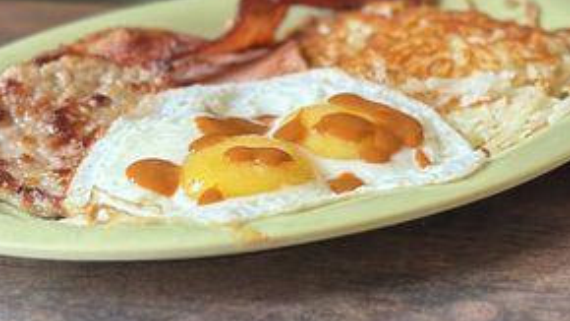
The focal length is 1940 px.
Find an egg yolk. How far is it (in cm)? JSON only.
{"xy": [352, 128], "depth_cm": 64.6}
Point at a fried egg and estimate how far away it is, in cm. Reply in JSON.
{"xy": [266, 148], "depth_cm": 63.4}
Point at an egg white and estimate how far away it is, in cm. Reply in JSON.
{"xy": [254, 101], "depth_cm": 70.4}
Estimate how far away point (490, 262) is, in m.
0.626
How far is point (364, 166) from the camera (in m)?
0.639
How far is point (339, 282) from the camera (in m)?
0.618
